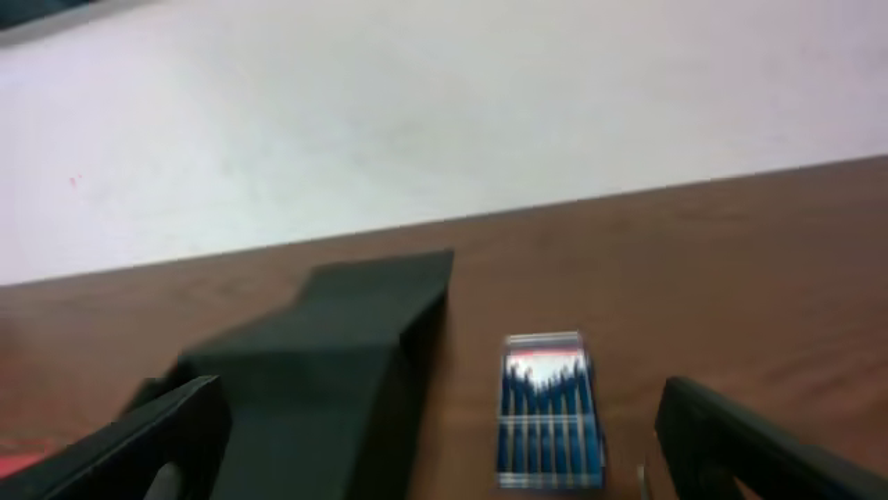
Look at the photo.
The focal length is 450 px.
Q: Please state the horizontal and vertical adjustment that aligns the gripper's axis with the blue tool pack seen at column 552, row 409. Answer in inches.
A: Right by 3.3 in, then down by 7.1 in
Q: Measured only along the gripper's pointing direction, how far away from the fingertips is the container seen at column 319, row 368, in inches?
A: 8.6 in
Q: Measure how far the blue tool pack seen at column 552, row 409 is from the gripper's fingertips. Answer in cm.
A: 27.2 cm
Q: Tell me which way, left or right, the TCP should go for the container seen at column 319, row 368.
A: Left
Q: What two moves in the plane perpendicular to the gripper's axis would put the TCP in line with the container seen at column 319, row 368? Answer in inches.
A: Left by 3.9 in, then down by 6.7 in
